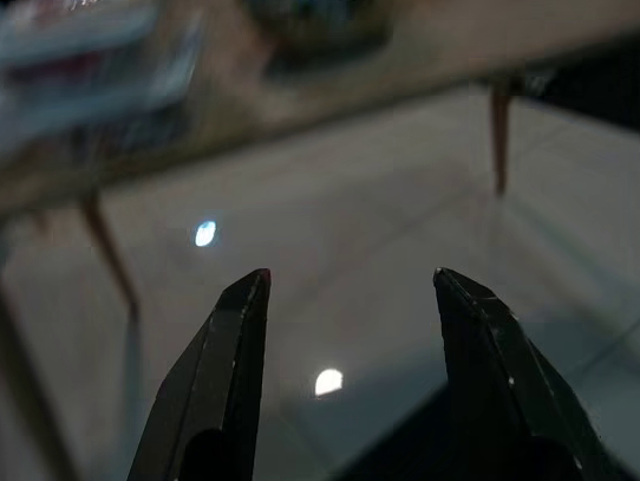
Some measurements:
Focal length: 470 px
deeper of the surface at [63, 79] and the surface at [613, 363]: the surface at [613, 363]
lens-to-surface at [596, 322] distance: 894 mm
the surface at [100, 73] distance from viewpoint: 308 mm
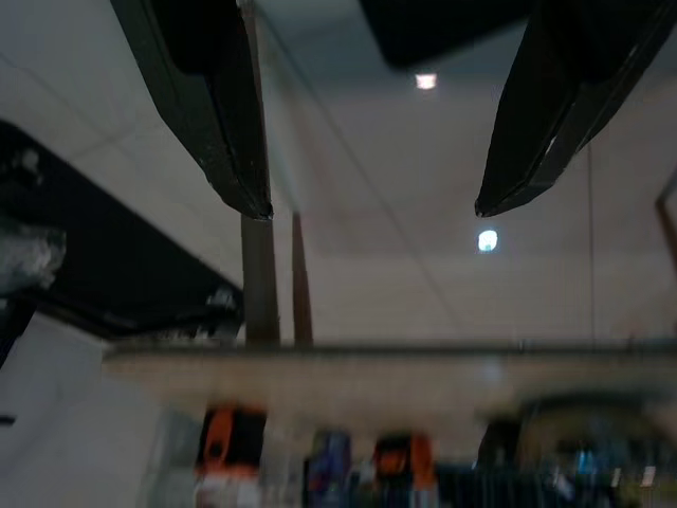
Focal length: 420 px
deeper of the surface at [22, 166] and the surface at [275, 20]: the surface at [22, 166]
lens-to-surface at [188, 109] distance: 68 mm
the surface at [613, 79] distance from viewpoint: 64 mm
